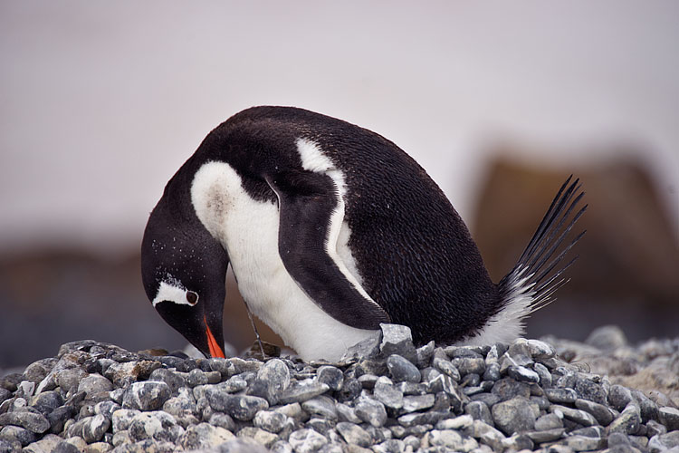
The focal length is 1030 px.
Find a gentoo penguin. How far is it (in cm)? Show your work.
Location: (333, 241)
Edges: (152, 212), (561, 277)
Size in pixels = sqrt((561 - 152)^2 + (277 - 212)^2) = 414 px
True size ≈ 49.3 cm
Depth = focal length * true size / size in pixels = 1030 * 49.3 / 414 = 122.7 cm
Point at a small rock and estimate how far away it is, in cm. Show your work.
Location: (235, 404)
Edges: (205, 395), (268, 408)
Size in pixels = sqrt((268 - 205)^2 + (408 - 395)^2) = 64 px
True size ≈ 6.1 cm
Depth = focal length * true size / size in pixels = 1030 * 6.1 / 64 = 98.2 cm
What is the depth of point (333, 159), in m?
1.210
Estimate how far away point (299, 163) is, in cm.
120.5
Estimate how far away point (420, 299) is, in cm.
120.3
